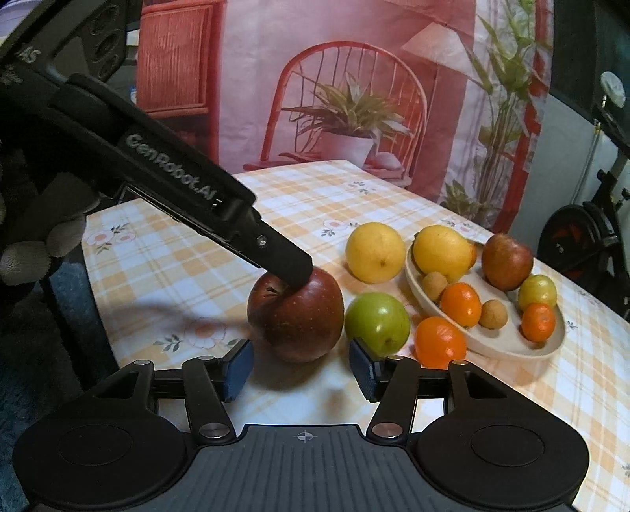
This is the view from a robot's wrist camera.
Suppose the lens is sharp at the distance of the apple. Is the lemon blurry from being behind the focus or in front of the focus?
behind the focus
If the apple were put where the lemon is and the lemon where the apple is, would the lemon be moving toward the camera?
yes
